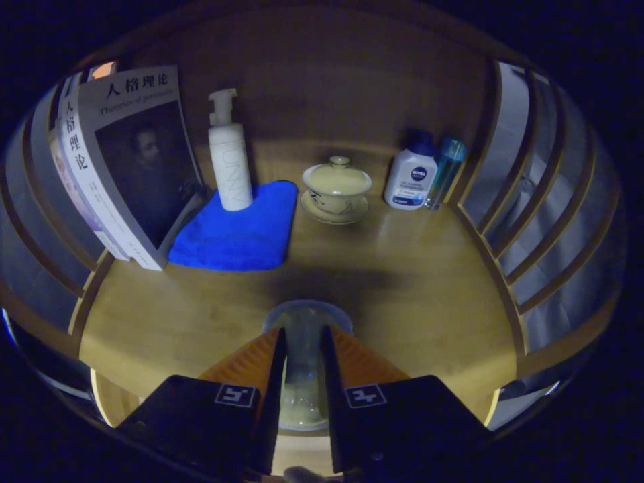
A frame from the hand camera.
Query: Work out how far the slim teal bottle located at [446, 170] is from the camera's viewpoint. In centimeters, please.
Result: 24.9 centimeters.
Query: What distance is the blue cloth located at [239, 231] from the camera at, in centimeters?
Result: 22.5 centimeters.
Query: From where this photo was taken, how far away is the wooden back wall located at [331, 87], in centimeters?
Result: 18.2 centimeters.
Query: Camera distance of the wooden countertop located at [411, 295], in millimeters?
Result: 195 millimeters.
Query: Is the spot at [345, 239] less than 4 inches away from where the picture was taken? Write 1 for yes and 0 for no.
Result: 0
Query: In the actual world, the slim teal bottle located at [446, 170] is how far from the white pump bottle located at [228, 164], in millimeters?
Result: 282 millimeters.
